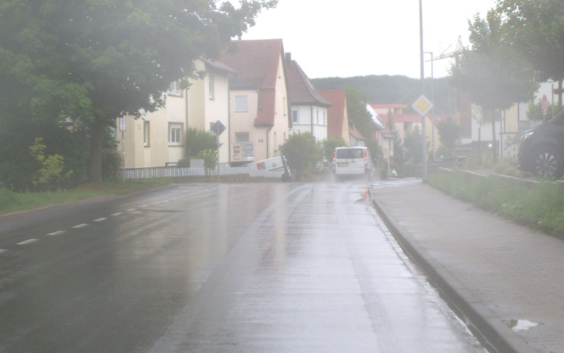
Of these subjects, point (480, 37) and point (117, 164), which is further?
point (480, 37)

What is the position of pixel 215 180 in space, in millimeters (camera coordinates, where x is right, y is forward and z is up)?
(-3055, 60240, -190)

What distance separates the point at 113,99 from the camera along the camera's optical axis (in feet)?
137

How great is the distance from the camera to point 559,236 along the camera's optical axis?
18.5m

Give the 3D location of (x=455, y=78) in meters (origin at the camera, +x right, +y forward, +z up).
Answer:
(5.94, 44.92, 3.31)

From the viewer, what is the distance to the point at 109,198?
33.8m

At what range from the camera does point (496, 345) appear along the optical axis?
387 inches

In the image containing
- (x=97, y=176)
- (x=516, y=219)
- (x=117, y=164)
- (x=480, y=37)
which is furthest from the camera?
(x=480, y=37)

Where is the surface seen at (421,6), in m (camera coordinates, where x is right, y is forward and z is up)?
(4.77, 44.80, 5.75)

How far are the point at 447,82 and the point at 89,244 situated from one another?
13.4 metres

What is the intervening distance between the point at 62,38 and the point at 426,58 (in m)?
13.1

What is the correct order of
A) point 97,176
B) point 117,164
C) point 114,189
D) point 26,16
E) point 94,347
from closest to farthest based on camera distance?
1. point 94,347
2. point 114,189
3. point 26,16
4. point 97,176
5. point 117,164

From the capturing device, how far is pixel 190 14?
40615mm

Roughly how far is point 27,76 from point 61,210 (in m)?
11.7

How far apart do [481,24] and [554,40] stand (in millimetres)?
18279

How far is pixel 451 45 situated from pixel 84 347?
1433 inches

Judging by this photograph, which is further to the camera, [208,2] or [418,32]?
[418,32]

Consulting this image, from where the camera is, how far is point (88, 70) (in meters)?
46.0

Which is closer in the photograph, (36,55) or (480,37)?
(36,55)

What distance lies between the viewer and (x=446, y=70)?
148 ft

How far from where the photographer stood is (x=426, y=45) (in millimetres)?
45063

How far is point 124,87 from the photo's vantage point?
139 feet

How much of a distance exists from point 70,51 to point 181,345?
3074 centimetres
